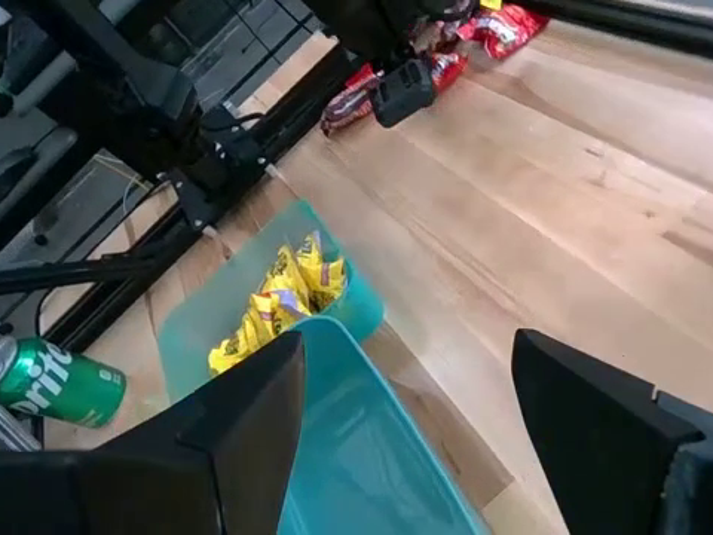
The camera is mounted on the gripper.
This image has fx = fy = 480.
From the lens, the point at column 216, row 70 is about 2990 mm away.
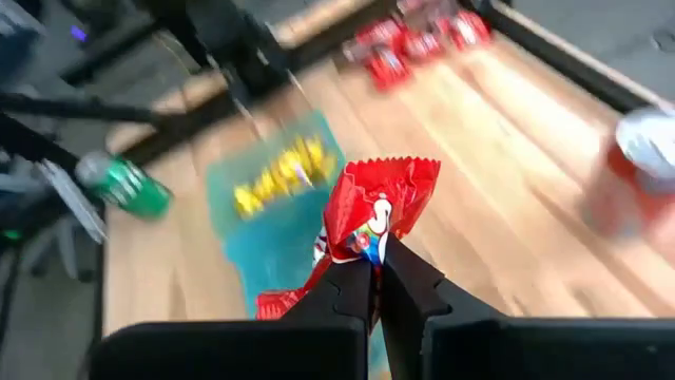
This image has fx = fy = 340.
From the lens, the point at column 87, row 33 is about 887 mm away.
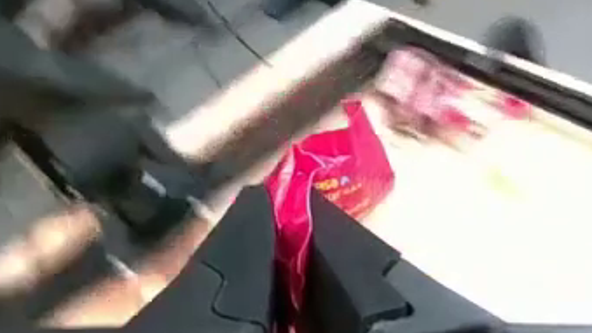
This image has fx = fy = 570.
From the lens, the point at column 474, row 93 is about 593 mm away.
